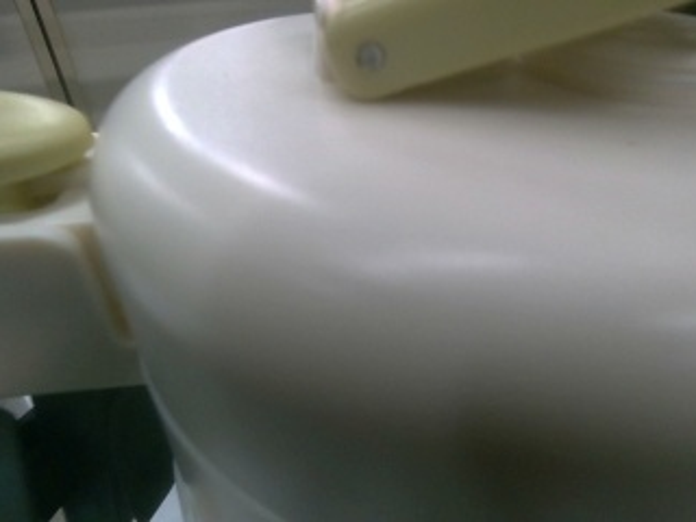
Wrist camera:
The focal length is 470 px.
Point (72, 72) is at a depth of 116cm.
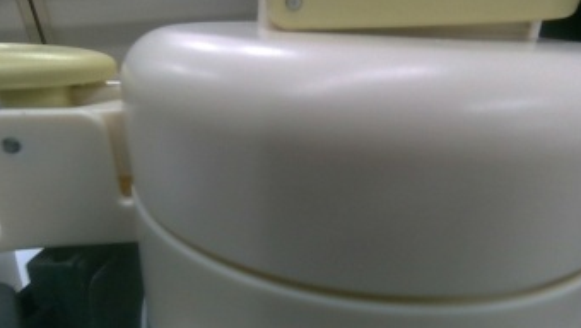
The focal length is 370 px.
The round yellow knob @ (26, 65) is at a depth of 6cm.
